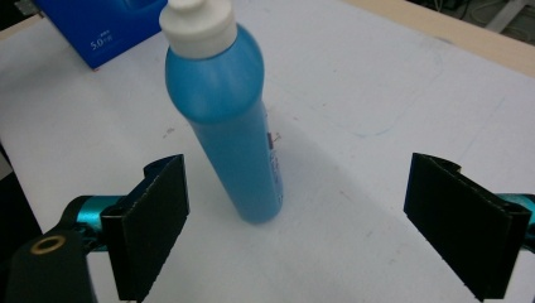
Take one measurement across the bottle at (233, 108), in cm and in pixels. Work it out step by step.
True span ≈ 3.9 cm
Endpoints: (185, 116), (262, 104)
Span in pixels = √((262 − 185)² + (116 − 104)²) = 78 px
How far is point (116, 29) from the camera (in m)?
0.399
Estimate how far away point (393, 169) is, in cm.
27.3
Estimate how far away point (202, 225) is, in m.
0.263
